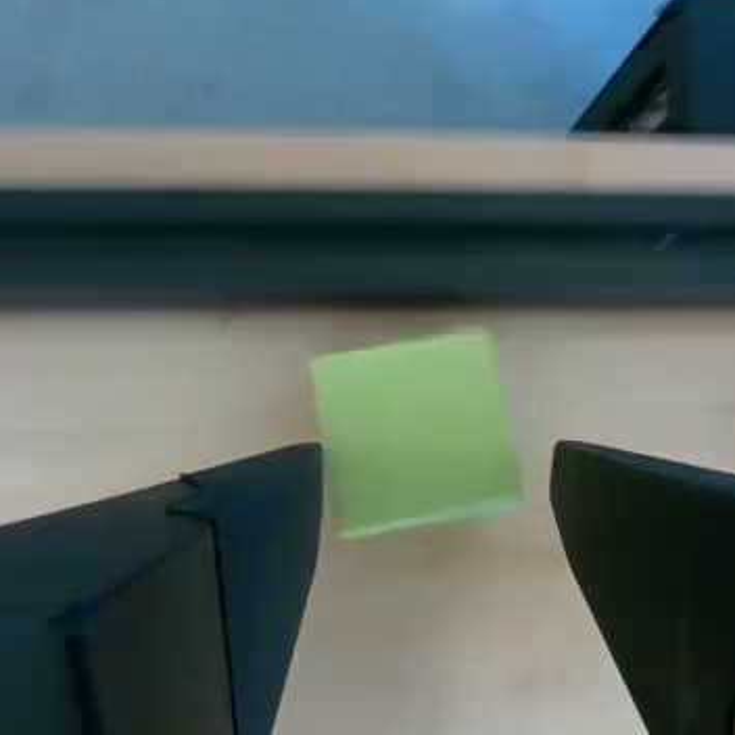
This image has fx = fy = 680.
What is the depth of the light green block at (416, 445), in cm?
11.1
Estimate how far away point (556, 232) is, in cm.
13.8
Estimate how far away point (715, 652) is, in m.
0.07
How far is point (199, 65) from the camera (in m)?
0.93
